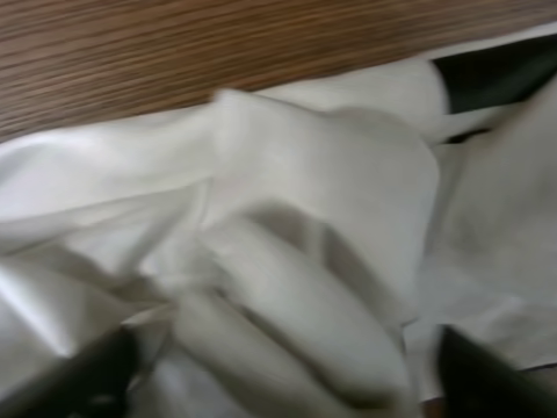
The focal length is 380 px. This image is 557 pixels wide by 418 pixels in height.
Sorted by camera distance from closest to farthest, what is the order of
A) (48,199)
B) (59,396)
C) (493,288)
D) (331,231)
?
(59,396)
(331,231)
(48,199)
(493,288)

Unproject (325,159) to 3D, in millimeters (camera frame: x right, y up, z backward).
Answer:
(14, 15, -114)

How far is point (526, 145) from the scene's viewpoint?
0.13m

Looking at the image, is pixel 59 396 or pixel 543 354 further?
pixel 543 354

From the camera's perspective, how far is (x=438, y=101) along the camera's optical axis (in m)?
0.12

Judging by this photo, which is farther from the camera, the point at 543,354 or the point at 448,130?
the point at 543,354

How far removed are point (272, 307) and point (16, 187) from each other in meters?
0.10

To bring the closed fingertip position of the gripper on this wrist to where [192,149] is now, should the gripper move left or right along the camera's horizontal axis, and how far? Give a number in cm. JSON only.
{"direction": "left", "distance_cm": 3.2}

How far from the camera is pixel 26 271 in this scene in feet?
0.42

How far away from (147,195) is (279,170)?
0.05m

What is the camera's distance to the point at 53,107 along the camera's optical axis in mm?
130

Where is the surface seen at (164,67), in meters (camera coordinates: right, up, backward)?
(-0.040, 0.049, -0.133)

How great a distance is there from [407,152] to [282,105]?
0.143 ft

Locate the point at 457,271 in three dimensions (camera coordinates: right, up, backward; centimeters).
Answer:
(7.3, -2.5, -15.1)

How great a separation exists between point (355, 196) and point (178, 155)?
2.56 inches

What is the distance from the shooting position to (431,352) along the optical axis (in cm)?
16.0

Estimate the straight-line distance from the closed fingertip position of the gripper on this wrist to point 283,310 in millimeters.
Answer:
9

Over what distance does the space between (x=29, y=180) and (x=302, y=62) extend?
0.10 meters

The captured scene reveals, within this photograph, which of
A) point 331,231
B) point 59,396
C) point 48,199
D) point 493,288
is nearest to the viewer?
point 59,396

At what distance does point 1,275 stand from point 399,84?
14.5cm

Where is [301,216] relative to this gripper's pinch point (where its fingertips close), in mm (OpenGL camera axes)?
(5, 32, -20)

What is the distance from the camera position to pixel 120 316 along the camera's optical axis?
0.13m

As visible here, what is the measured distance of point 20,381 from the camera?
0.13 m

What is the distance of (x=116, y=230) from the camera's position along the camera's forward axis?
0.14 metres

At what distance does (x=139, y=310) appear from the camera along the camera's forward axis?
0.14 metres

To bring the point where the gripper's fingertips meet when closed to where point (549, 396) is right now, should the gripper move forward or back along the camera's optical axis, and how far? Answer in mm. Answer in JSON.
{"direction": "back", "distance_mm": 36}
